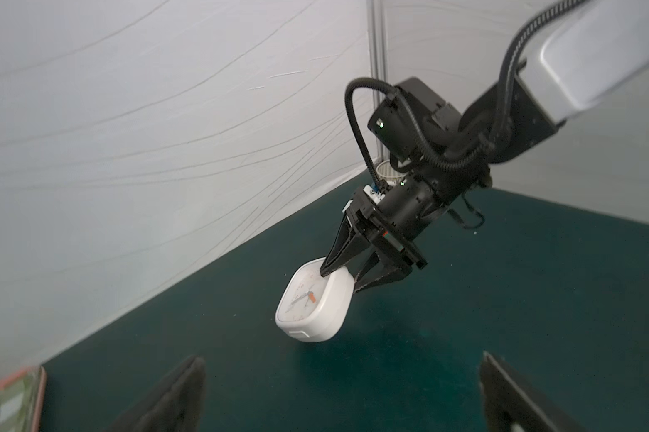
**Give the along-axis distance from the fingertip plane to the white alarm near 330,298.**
~7 in

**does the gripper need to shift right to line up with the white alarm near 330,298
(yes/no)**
no

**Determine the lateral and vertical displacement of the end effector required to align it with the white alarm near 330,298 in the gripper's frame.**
1 in left and 5 in down

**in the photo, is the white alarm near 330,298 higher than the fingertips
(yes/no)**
yes

